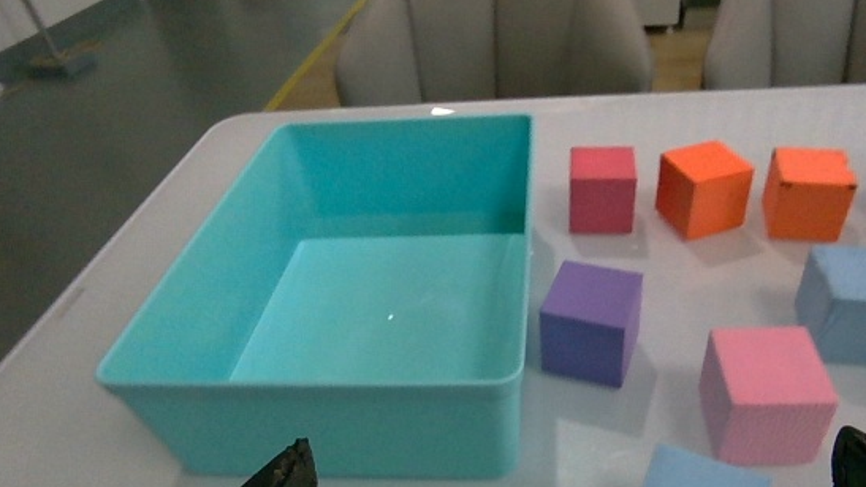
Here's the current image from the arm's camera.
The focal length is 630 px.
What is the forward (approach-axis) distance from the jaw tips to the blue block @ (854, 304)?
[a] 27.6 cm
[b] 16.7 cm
a
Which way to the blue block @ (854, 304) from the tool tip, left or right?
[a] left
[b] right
b
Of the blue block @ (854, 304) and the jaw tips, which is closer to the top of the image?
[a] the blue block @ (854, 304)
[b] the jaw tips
a
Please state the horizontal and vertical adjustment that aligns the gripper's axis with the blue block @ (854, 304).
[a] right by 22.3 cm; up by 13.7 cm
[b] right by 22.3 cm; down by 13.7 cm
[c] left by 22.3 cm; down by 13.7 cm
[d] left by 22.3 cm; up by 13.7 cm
b
